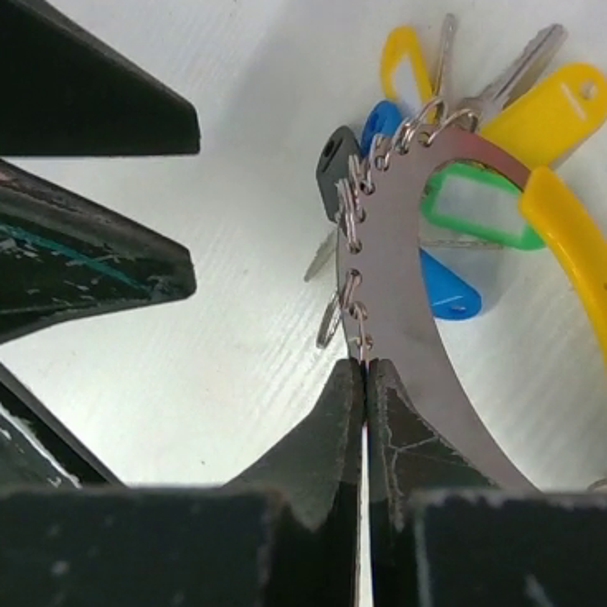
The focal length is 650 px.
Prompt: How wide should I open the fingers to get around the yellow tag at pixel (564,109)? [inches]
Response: About 1 inch

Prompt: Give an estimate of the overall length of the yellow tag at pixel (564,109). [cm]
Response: About 4 centimeters

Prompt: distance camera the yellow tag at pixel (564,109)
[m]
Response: About 0.20 meters

